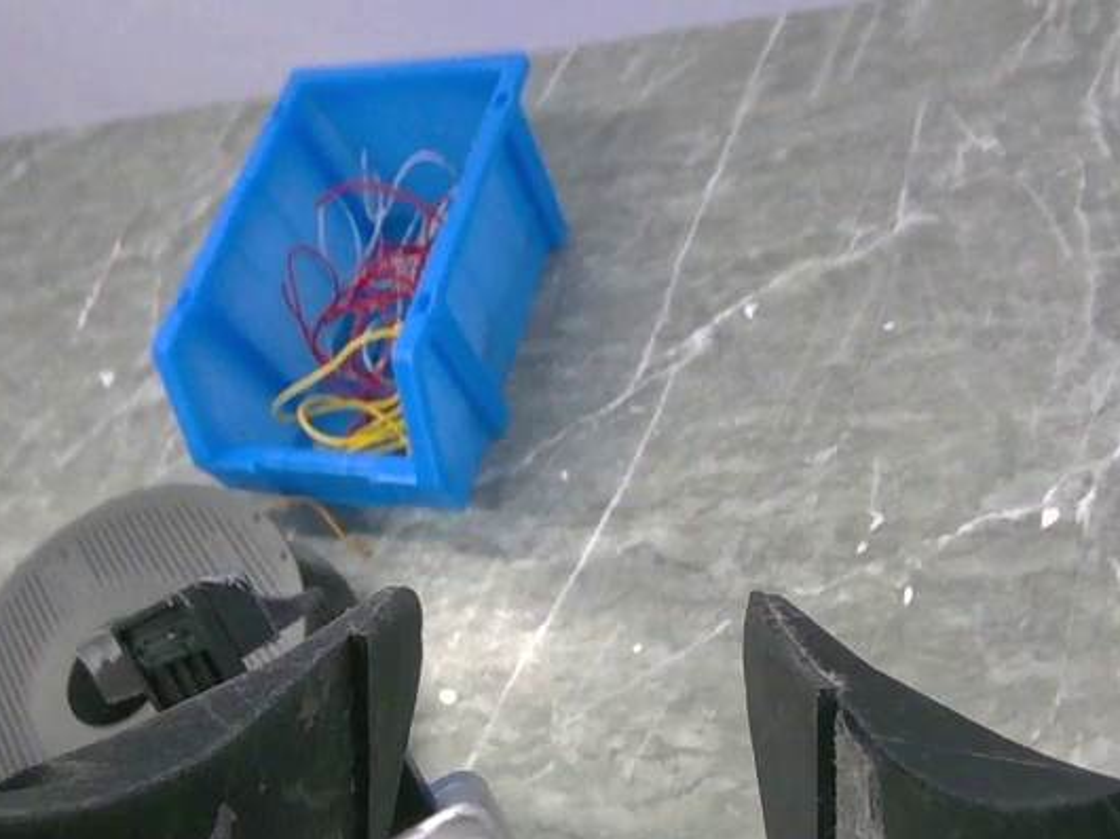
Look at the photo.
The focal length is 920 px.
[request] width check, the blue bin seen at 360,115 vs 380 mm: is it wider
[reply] No.
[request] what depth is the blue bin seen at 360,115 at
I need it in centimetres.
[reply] Roughly 54.3 cm.
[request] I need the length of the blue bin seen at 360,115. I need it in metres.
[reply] Roughly 0.250 m.
